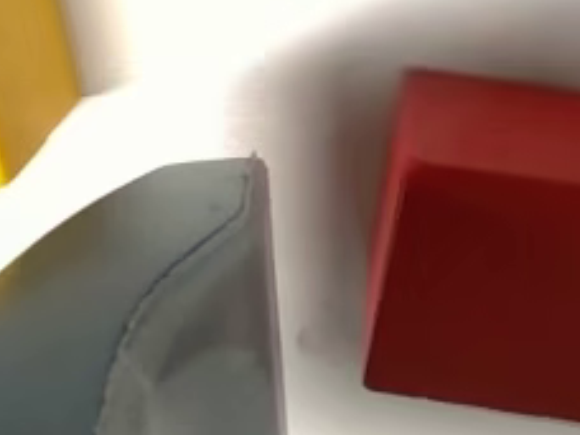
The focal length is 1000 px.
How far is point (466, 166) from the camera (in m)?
0.134
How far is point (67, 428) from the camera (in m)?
0.080
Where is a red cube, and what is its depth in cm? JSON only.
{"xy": [532, 220], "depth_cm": 13.6}
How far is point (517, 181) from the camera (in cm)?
13.3
